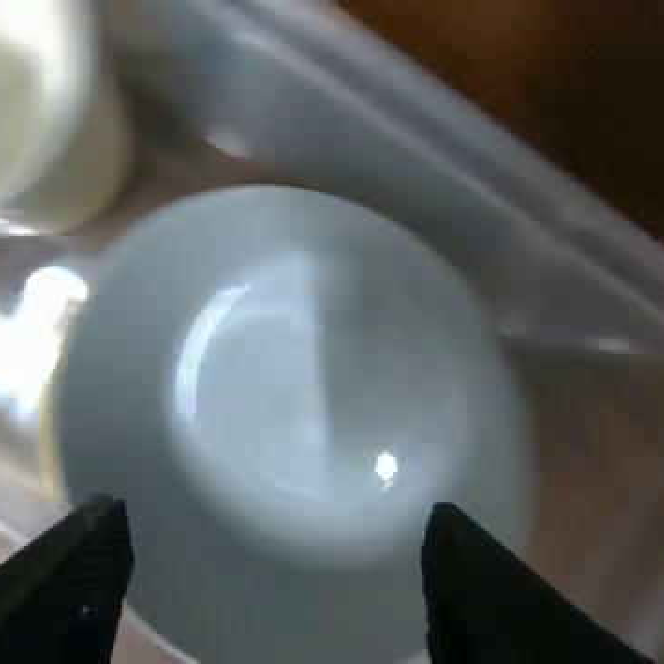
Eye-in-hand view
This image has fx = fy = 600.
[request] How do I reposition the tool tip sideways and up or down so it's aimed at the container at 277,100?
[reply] Right by 0.2 cm and up by 5.8 cm
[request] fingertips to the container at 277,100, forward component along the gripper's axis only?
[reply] Approximately 14.7 cm
